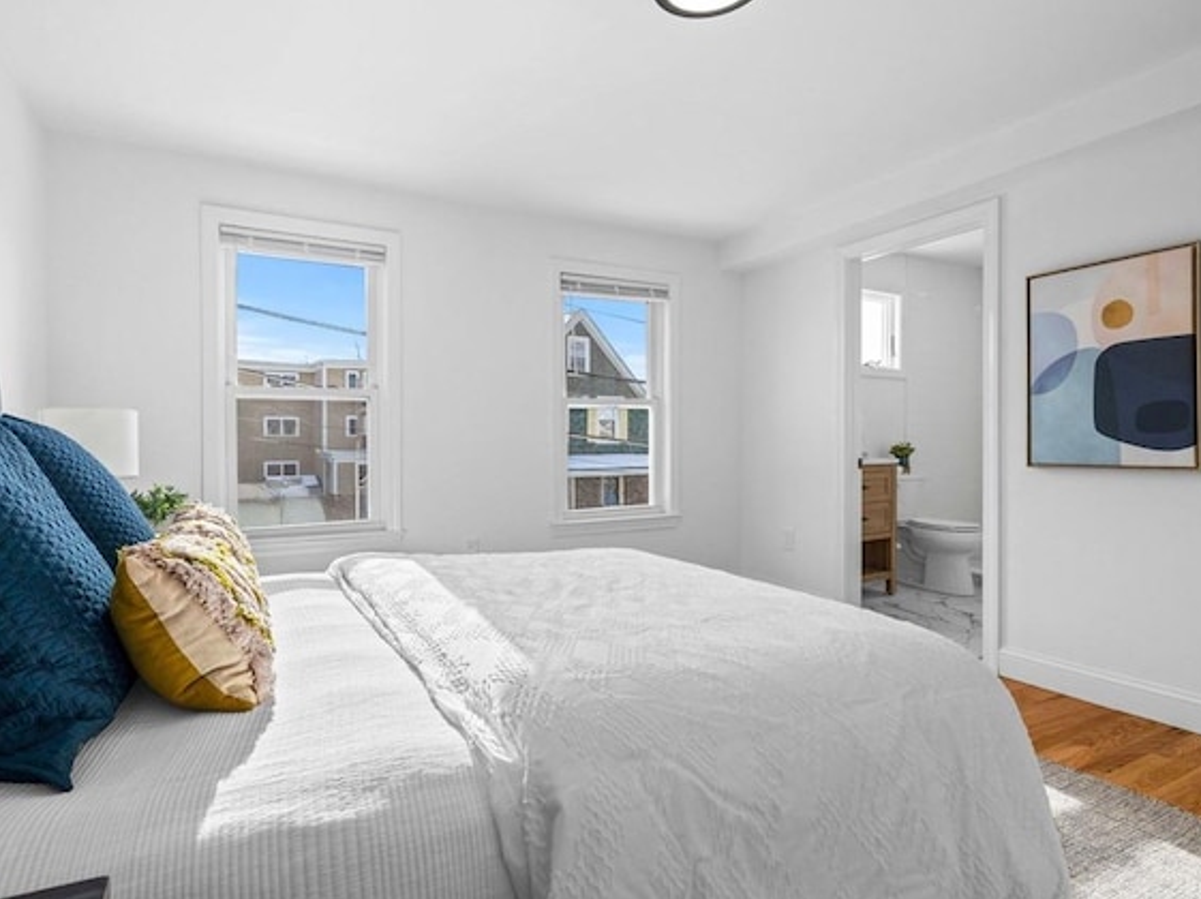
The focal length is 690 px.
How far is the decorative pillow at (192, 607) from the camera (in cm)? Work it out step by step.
Opposite edges: (195, 502), (196, 711)
Real size ≈ 36.9 cm
Size in pixels = √((196 − 195)² + (711 − 502)²) = 209 px
Distance = focal length × real size ÷ size in pixels = 690 × 36.9 ÷ 209 = 121.8 cm
